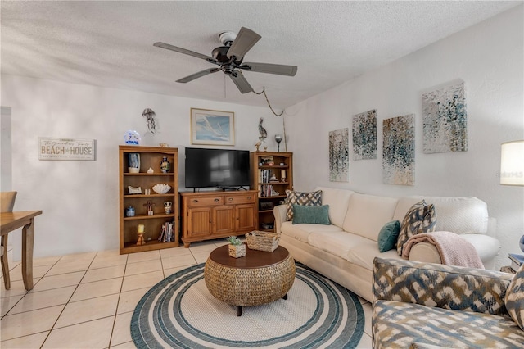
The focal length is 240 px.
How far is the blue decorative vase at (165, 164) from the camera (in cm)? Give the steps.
Endpoints: (165, 156), (165, 173)
True span ≈ 27.8 cm
Apparent span = 173 − 156 = 17 px
Depth = focal length × true span ÷ apparent span = 240 × 27.8 ÷ 17 = 392.5 cm
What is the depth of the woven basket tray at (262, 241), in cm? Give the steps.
Endpoints: (245, 238), (279, 242)
True span ≈ 32.6 cm
Apparent span = √((279 − 245)² + (242 − 238)²) = 34 px
Depth = focal length × true span ÷ apparent span = 240 × 32.6 ÷ 34 = 230.1 cm
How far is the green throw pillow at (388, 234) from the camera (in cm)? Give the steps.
Endpoints: (392, 220), (384, 252)
True span ≈ 28.9 cm
Apparent span = √((392 − 384)² + (252 − 220)²) = 33 px
Depth = focal length × true span ÷ apparent span = 240 × 28.9 ÷ 33 = 210.2 cm
